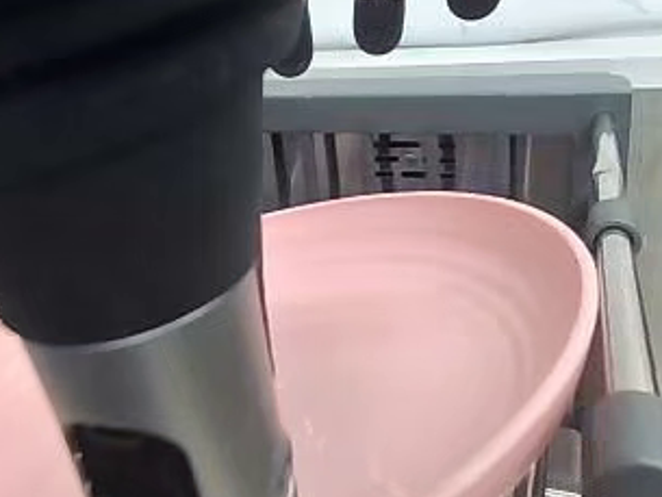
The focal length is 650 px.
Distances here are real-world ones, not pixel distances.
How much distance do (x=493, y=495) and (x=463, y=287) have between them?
0.102 metres

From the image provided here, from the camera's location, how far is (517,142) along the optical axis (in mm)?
266

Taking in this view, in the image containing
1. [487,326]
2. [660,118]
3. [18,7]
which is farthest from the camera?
[660,118]

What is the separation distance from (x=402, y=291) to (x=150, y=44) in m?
0.173

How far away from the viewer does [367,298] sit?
0.217 meters

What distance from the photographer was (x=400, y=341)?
20.3 cm

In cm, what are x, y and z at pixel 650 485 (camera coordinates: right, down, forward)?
(4.1, 3.0, 9.0)

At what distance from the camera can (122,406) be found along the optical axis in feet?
0.199

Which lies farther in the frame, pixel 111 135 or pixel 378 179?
pixel 378 179

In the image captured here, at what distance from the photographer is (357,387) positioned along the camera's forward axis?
0.195 meters

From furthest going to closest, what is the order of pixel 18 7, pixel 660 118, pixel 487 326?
1. pixel 660 118
2. pixel 487 326
3. pixel 18 7

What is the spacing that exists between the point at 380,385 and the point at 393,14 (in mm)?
103

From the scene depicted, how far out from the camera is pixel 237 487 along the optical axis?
69 mm

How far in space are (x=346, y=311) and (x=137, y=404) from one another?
15.9 centimetres

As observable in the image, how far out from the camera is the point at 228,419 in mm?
66

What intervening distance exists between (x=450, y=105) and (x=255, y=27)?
0.220 meters

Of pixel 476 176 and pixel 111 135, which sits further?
pixel 476 176

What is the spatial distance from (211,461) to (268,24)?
4.2cm

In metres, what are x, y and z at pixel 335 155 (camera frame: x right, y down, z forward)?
(0.002, -0.043, 0.294)

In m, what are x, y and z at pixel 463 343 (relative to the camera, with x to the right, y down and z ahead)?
(0.037, 0.026, 0.191)

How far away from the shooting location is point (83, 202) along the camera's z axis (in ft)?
0.160

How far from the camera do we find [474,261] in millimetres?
203

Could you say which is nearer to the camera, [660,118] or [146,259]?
[146,259]
